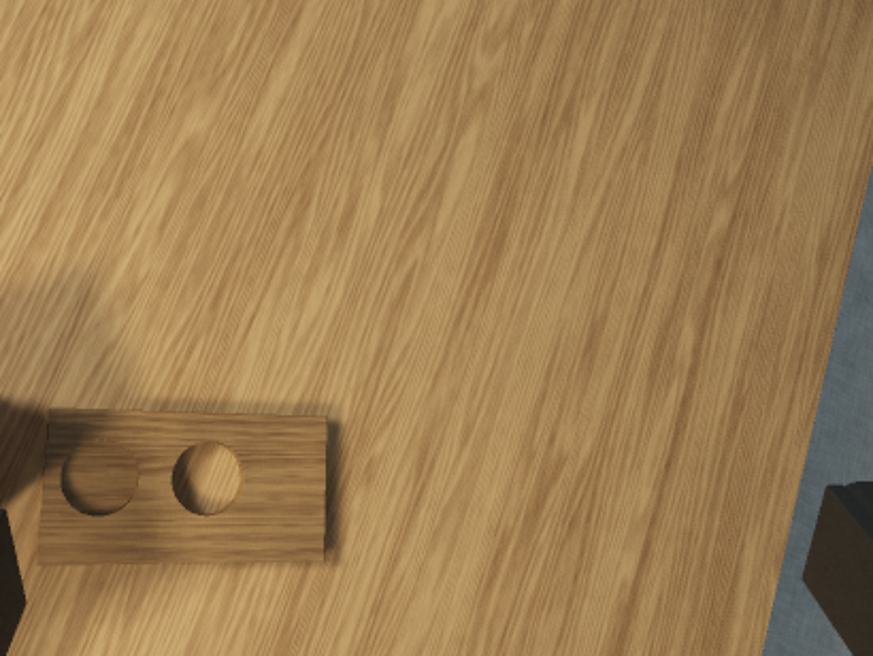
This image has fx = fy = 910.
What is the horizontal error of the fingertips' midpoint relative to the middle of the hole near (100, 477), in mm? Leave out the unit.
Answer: 24
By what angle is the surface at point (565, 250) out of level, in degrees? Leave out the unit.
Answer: 0
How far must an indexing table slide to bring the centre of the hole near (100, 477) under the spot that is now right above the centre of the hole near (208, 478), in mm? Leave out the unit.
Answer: 47
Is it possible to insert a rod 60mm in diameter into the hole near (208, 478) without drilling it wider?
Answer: No.
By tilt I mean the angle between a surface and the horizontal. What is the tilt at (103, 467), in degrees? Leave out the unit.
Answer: 0
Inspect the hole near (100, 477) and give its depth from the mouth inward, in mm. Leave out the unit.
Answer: 6
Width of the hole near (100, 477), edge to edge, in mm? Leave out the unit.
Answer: 33
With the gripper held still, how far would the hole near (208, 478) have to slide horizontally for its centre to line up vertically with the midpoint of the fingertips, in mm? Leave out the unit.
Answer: 23
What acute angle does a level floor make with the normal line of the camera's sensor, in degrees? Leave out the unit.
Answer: 66
